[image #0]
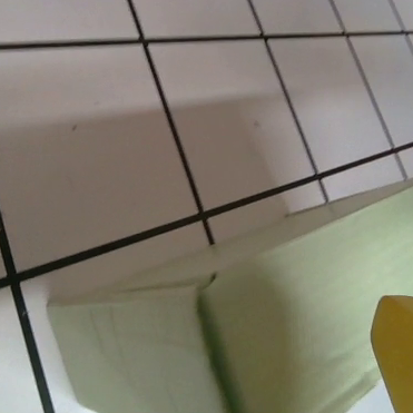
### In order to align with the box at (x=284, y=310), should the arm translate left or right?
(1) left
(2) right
2

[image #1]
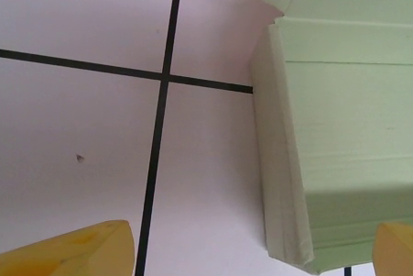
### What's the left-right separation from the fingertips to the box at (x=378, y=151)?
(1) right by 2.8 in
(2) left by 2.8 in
1

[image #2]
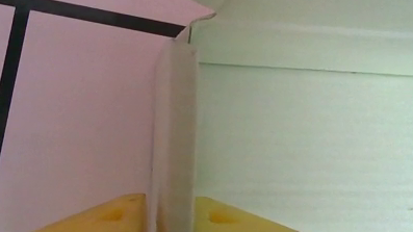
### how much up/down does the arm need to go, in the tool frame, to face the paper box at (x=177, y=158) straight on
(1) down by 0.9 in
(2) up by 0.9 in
2

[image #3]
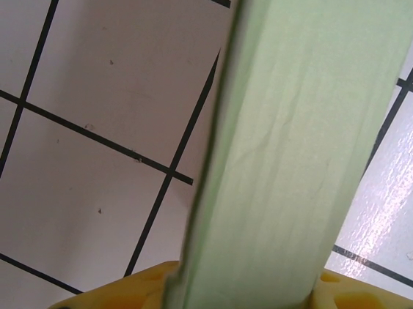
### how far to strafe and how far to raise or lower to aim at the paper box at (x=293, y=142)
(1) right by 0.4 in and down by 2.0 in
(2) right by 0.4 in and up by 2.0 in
2

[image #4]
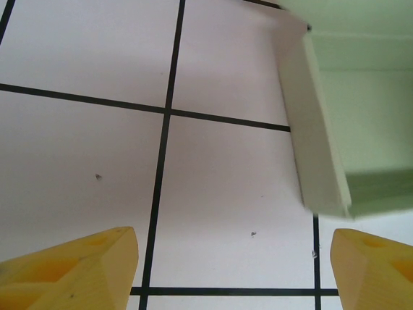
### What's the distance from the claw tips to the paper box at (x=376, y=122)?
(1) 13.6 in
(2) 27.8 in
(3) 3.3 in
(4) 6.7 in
4

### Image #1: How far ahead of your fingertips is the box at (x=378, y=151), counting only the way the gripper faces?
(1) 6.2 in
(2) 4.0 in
2

